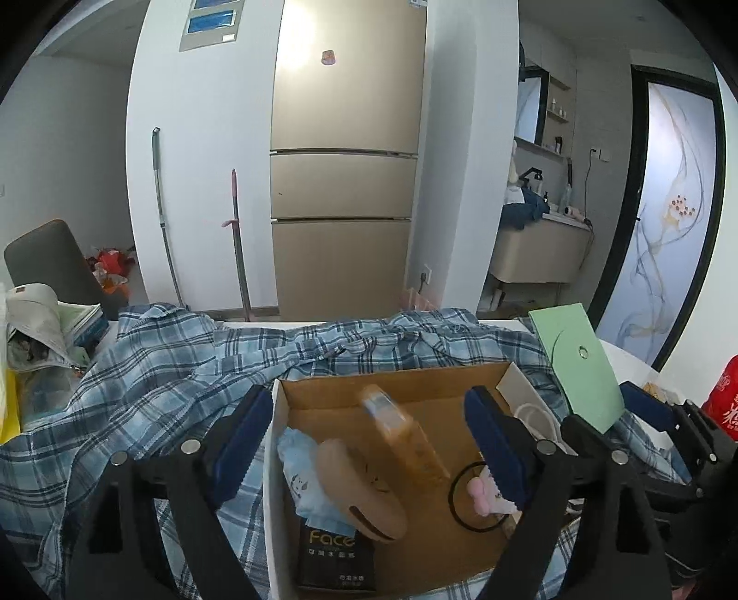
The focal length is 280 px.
> Say the depth of the surface at x=282, y=197. In inches, please.
About 35.4 inches.
> how far away is the pale blue packet at x=305, y=480 from the camera in this shot
In inches, please.
About 5.5 inches.
> Camera distance of the cardboard box at x=397, y=383 (inches)?
About 10.1 inches.
> Quick check: how far is the pale blue packet at x=305, y=480 from the cardboard box at x=397, y=383 (inches)?
About 5.4 inches.
> What's the camera's distance to the blue plaid shirt at x=152, y=379 (inches)?
About 8.8 inches.
> If I drew a straight line from the surface at x=459, y=221 to the blue plaid shirt at x=152, y=379, how long would it be (inches)?
About 48.6 inches.
> Okay, the surface at x=434, y=211 versus the surface at x=476, y=435: which one's closer to the camera?
The surface at x=476, y=435.
> Could you estimate how far the surface at x=337, y=444 is from the camera (inches)?
About 6.1 inches.
